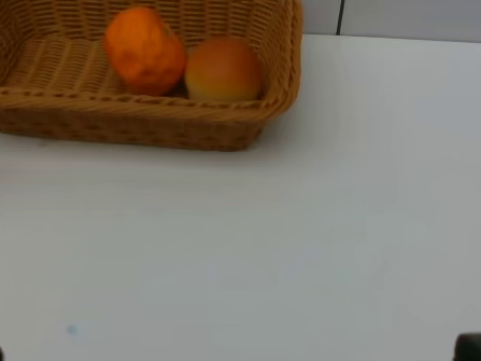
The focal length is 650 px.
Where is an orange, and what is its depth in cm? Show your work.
Pixel: (147, 55)
Edges: (117, 14), (171, 88)
Span in pixels = sqrt((171 - 117)^2 + (88 - 14)^2) = 92 px
Physical span: about 7.5 cm
Distance = focal length * physical span / span in pixels = 650 * 7.5 / 92 = 53.0 cm
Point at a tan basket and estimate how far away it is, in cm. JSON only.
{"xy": [23, 60], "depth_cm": 62.3}
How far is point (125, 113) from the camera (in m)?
0.483
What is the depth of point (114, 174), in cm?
53.1
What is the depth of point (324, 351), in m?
0.416
